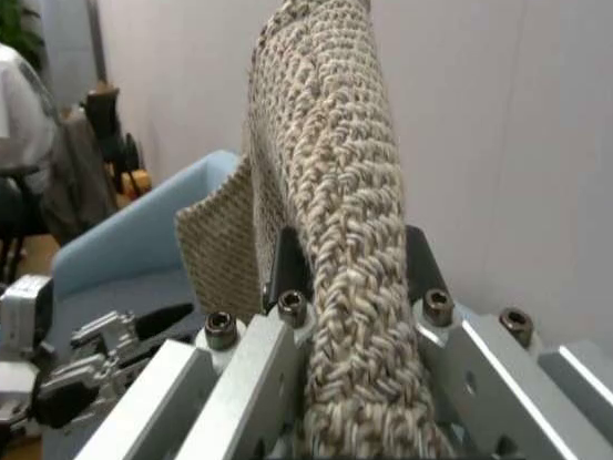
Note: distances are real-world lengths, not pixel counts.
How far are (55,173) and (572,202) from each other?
1967 millimetres

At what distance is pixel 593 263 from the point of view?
509 millimetres

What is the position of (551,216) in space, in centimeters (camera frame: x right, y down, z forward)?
(37.9, -1.5, 54.8)

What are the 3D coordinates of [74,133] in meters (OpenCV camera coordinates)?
(-1.104, -0.345, 1.708)

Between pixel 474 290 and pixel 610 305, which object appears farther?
pixel 474 290

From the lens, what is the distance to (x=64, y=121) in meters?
1.67

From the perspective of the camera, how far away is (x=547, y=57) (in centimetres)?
49.2

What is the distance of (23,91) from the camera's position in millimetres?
1636

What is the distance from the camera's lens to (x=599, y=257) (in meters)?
0.50

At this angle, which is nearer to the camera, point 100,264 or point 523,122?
point 523,122

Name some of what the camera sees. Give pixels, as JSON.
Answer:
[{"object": "knit", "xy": [345, 237]}]

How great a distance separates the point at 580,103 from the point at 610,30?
0.235 feet

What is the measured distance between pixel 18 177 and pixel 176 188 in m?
0.84

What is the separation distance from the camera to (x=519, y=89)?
535mm

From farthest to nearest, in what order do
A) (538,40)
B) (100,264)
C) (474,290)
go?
(100,264) → (474,290) → (538,40)

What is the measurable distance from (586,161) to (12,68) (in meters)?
2.09

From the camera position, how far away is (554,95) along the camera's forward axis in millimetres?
497

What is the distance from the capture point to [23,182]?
1663 mm
